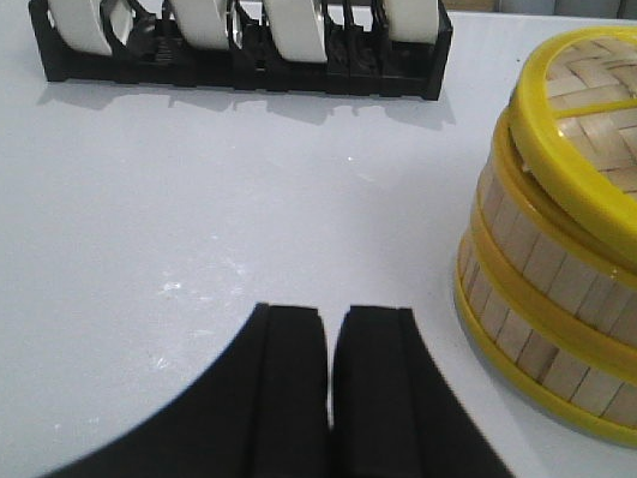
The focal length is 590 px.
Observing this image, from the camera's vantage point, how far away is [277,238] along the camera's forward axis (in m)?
0.458

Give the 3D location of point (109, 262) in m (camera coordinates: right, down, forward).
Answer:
(-0.150, 0.017, 0.430)

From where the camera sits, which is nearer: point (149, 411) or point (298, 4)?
point (149, 411)

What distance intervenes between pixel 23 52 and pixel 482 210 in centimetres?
53.0

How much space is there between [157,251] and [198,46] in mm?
257

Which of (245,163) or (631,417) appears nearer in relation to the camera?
(631,417)

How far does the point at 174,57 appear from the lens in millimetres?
602

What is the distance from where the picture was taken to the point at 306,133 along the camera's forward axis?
1.847 ft

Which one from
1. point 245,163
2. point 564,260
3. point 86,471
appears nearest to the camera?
point 86,471

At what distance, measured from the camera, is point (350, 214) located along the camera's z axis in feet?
1.588

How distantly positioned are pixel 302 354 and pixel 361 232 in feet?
1.227

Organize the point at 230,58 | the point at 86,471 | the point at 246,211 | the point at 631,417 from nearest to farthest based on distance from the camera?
the point at 86,471
the point at 631,417
the point at 246,211
the point at 230,58

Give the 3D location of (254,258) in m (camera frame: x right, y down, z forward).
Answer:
(-0.047, 0.015, 0.441)

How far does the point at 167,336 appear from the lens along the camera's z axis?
0.387 m

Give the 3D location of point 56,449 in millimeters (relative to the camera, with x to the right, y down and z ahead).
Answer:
(-142, 114, 331)

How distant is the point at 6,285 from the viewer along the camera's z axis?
1.343ft

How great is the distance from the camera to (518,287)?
339 millimetres

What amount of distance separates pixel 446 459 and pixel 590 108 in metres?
0.294

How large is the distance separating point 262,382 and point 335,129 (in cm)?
49.9

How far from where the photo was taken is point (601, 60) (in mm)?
361

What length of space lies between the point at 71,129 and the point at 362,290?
31.5 centimetres

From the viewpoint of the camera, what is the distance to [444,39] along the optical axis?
576 mm

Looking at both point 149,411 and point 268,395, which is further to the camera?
point 149,411
